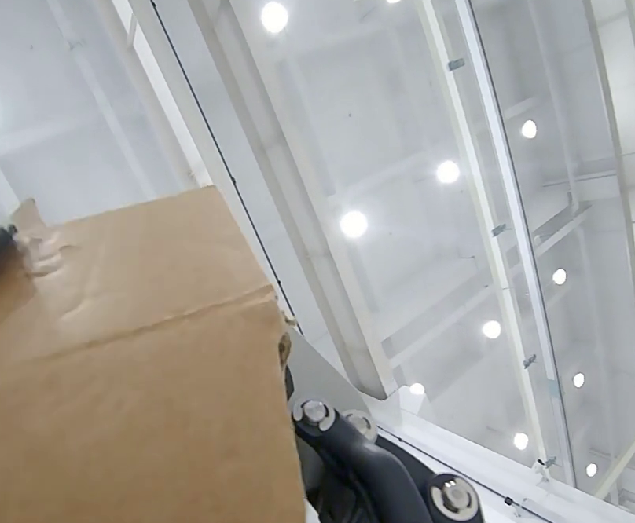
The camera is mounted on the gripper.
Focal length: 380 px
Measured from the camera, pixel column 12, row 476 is 5 centimeters away.
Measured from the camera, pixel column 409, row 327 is 540 centimeters away.
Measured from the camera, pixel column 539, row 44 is 435 centimeters away.
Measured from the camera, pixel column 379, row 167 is 480 centimeters away.
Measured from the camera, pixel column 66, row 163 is 494 centimeters away.
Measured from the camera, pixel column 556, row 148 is 462 centimeters away.
